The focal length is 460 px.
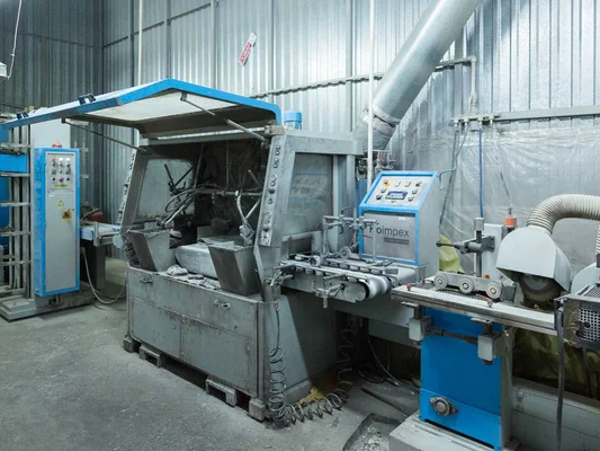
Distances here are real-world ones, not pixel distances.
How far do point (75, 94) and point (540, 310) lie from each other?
6.74m

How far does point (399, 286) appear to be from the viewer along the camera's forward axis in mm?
2116

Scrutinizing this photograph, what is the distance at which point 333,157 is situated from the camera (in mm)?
2943

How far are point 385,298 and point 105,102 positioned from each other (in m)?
1.71

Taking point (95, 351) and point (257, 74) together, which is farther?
point (257, 74)

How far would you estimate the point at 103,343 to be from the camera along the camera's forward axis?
3707mm

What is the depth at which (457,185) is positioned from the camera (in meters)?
3.00

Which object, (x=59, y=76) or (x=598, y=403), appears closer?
(x=598, y=403)

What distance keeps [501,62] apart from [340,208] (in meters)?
1.32

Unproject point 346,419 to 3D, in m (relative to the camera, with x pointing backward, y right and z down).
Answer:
(-2.57, 0.26, 1.07)

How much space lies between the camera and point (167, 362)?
329cm

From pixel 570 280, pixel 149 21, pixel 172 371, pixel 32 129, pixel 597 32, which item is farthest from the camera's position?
pixel 149 21

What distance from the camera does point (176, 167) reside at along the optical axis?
3663 mm

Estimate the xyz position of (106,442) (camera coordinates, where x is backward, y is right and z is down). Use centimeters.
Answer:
(-236, -98, 110)

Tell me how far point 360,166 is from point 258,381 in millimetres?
1512

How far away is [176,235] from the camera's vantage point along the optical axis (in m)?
3.51

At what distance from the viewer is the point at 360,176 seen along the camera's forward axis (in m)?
3.12

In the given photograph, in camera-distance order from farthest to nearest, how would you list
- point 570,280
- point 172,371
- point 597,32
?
point 172,371
point 597,32
point 570,280

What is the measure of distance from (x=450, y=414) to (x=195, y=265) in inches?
73.1

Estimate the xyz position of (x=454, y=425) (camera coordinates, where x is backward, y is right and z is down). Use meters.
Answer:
(-2.07, 0.69, 0.89)

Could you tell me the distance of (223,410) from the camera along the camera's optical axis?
267 cm

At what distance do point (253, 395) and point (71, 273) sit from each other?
9.29 feet

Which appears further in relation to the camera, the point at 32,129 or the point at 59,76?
the point at 59,76
